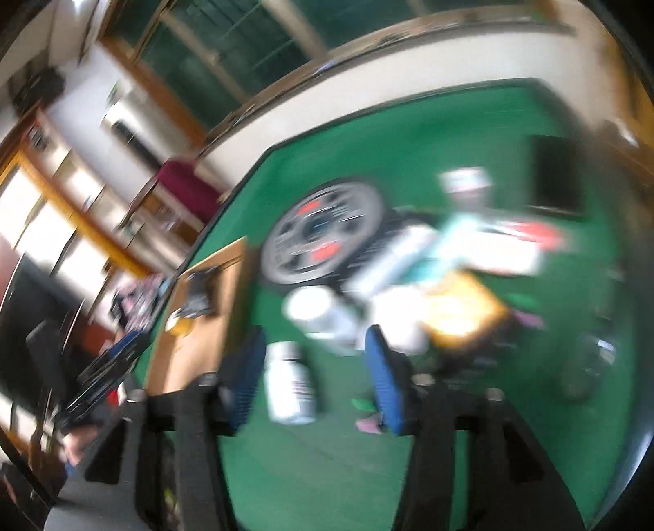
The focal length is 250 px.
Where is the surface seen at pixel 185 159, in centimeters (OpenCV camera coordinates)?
(-64.0, -54.6, 106.2)

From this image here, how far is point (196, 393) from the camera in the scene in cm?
6.9

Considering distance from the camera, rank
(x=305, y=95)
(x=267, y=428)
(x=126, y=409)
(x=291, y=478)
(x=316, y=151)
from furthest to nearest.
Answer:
(x=305, y=95) > (x=316, y=151) > (x=267, y=428) > (x=291, y=478) > (x=126, y=409)

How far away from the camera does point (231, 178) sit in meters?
1.919

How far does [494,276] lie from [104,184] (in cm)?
216.7

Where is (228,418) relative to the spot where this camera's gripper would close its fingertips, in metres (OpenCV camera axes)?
(-0.027, 0.009, -0.065)

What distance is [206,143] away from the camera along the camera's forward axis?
5.698ft

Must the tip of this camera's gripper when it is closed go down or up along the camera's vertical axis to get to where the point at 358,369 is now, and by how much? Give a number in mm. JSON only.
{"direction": "down", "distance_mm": 50}

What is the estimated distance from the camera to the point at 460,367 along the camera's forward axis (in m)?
0.155

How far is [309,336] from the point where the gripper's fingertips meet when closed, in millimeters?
133

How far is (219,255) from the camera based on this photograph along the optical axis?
0.421 metres

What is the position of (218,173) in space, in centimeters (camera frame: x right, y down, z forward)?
(-80.7, -80.6, 192.1)

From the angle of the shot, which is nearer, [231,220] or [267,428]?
[267,428]

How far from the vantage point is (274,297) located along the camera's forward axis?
32.7 cm

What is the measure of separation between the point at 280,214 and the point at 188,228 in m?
0.902

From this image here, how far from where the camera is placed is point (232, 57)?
45.56 inches

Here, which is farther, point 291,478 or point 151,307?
point 151,307

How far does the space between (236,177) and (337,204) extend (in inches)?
70.25

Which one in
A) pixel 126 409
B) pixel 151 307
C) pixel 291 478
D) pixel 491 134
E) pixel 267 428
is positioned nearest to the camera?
pixel 126 409

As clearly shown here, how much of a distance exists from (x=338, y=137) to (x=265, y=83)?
122.1cm

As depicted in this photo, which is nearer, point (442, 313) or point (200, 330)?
point (442, 313)

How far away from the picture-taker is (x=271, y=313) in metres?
0.311

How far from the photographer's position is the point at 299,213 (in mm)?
416

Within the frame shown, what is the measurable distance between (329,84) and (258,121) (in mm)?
558

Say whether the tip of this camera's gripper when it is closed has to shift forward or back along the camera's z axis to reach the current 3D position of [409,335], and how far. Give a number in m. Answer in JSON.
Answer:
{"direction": "forward", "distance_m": 0.047}

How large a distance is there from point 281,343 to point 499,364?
19.7cm

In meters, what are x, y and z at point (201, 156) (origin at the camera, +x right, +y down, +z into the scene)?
(-0.939, -0.944, 1.823)
